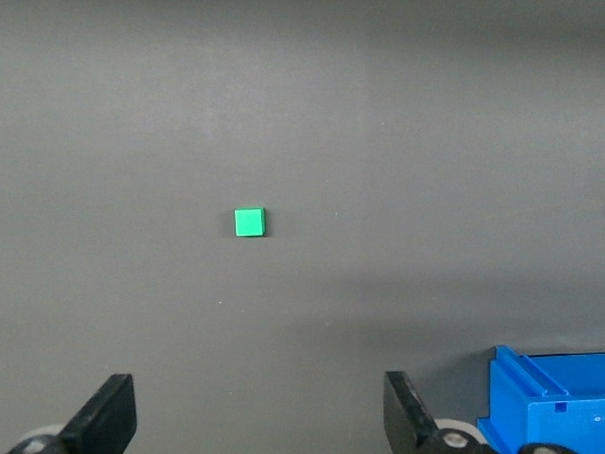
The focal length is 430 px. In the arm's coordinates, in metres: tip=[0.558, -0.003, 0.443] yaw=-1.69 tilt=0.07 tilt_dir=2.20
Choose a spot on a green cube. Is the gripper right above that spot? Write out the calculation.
Green cube: at (248, 218)
Spot straight below the gripper: (297, 239)
Gap right in the image ≈ -0.064 m
Gap up in the image ≈ 0.035 m
Image right, in the arm's axes = (cos(yaw), sin(yaw)) = (cos(-1.69), sin(-1.69)) = (-0.119, -0.993)
Image up, in the arm's axes = (-sin(yaw), cos(yaw)) = (0.993, -0.119)
Move = gap right * image right + gap up * image up = -0.064 * (-0.119, -0.993) + 0.035 * (0.993, -0.119) = (0.042, 0.059) m
Goal = tip + move = (0.558, -0.003) + (0.042, 0.059) = (0.600, 0.056) m
Length of the move = sqrt(0.042^2 + 0.059^2) = 0.072 m
Lined up (within 0.02 m)? 0.072 >= 0.02, so no
